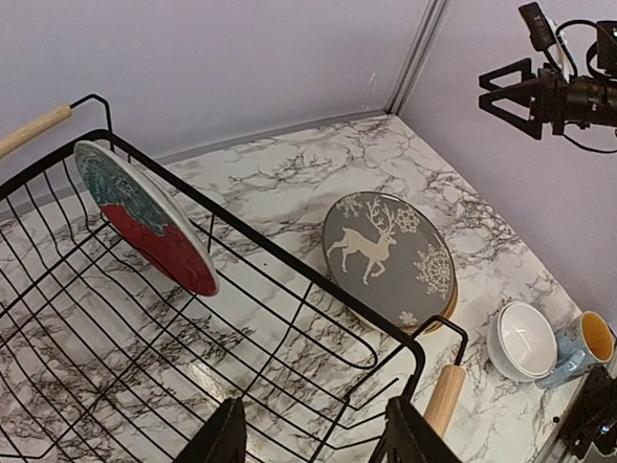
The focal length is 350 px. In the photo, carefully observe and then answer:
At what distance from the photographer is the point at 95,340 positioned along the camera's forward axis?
0.355 m

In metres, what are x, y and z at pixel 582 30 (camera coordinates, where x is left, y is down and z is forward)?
(-0.482, -0.353, 0.422)

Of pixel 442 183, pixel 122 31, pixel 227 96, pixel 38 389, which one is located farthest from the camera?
pixel 442 183

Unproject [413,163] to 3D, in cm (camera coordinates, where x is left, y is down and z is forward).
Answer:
(-21.8, -14.0, 70.6)

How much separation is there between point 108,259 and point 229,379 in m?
0.229

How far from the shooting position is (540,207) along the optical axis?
62.6 cm

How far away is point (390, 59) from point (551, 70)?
45.2cm

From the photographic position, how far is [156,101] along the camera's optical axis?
1.596 feet

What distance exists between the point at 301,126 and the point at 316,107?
0.188 feet

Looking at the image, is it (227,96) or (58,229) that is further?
(227,96)

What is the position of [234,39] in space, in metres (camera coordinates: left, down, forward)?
(0.115, -0.295, 0.482)

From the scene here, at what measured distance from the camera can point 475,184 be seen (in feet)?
2.456

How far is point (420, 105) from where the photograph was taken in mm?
799

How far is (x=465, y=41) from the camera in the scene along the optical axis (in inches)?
24.94

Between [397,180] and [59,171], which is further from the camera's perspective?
[397,180]

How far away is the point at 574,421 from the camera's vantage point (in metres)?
0.397

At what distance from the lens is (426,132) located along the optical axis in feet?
2.671

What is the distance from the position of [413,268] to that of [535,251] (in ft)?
1.260

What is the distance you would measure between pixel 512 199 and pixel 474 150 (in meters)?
0.140

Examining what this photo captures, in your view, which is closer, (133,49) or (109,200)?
(109,200)

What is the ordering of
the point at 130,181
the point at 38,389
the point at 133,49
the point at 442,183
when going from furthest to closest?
the point at 442,183 > the point at 133,49 > the point at 38,389 > the point at 130,181

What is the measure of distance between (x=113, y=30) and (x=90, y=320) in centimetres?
36.9

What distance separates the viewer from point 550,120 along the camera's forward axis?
318 mm
